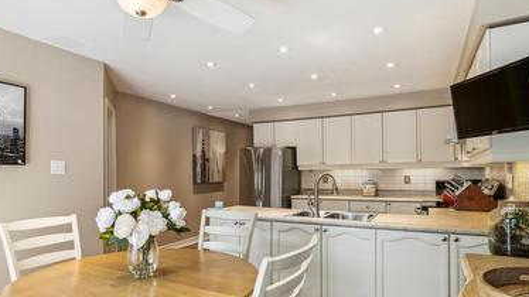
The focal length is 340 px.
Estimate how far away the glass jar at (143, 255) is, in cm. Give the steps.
Edge pixels: (151, 236), (151, 277)
Actual size ≈ 18.5 cm
Size in the image = 277 − 236 = 41 px
Distance from the camera = focal length × actual size / size in the image = 340 × 18.5 / 41 = 153.4 cm
